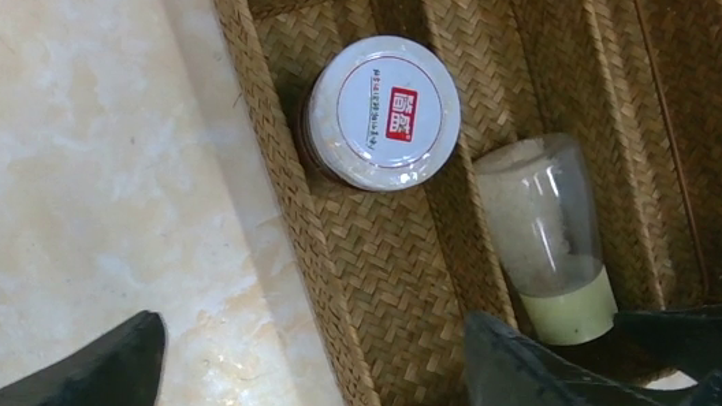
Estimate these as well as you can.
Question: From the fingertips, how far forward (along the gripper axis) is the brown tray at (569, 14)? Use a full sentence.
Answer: In the pointing direction, the distance still to close between the jaws and the brown tray is 21.0 cm.

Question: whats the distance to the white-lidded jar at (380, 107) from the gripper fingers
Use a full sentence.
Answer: The gap from the gripper tips to the white-lidded jar at (380, 107) is around 11.8 cm.

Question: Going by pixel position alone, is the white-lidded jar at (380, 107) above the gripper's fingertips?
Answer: Yes.

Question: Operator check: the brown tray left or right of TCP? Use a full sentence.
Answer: With the gripper as reference, the brown tray sits to the right.

